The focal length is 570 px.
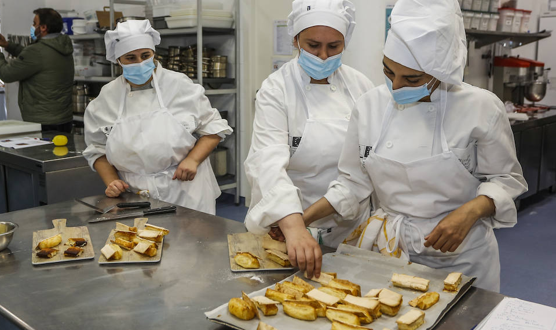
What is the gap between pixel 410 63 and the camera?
1558 mm

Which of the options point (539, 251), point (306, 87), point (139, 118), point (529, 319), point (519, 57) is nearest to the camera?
point (529, 319)

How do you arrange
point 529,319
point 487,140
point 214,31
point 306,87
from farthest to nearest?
point 214,31 → point 306,87 → point 487,140 → point 529,319

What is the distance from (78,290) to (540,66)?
6145 millimetres

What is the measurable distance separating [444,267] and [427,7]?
78 cm

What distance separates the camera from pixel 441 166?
165 centimetres

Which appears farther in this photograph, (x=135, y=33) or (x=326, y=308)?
(x=135, y=33)

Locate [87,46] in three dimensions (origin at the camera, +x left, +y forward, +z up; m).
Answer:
(2.10, 6.30, 1.31)

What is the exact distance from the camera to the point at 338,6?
2012mm

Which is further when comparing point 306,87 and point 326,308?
point 306,87

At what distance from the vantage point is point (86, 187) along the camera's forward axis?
3.48 m

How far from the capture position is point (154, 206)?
2.19 m

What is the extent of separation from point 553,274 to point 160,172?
2828 mm

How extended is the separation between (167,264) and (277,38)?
3817 millimetres

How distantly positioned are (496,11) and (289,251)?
4.62 metres

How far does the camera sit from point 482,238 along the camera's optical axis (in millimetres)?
1753

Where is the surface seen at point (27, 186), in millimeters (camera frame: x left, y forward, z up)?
(1570, 3558, -134)

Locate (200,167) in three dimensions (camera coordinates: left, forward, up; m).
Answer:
(0.37, 2.76, -0.01)

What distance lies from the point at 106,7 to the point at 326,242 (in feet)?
15.4

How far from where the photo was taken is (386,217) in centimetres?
179

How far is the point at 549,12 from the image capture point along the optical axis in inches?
287

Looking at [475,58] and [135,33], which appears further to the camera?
[475,58]

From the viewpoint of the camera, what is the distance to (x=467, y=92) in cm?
166
